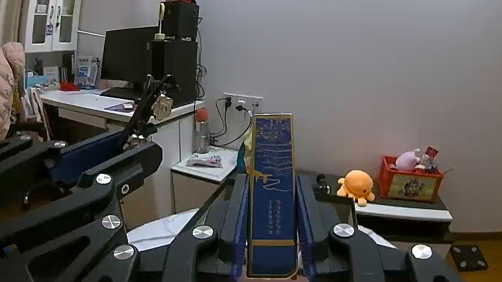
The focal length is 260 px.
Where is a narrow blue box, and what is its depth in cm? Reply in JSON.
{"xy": [272, 241], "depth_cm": 8.9}
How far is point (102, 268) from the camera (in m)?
0.052
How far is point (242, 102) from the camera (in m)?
1.535
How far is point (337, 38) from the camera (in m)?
1.340
